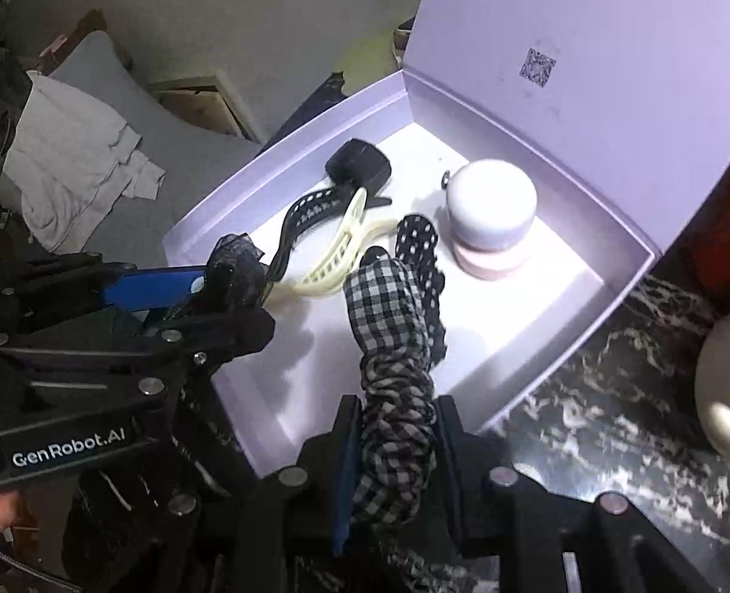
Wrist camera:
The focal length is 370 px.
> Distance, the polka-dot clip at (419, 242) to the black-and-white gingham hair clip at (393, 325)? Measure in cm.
10.6 cm
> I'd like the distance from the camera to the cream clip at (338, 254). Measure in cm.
23.8 cm
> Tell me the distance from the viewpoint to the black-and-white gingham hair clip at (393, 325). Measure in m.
0.121 m
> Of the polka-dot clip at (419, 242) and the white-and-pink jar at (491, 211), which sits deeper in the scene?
the polka-dot clip
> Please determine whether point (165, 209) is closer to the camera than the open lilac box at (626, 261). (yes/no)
no
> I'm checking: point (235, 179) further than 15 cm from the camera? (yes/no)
yes
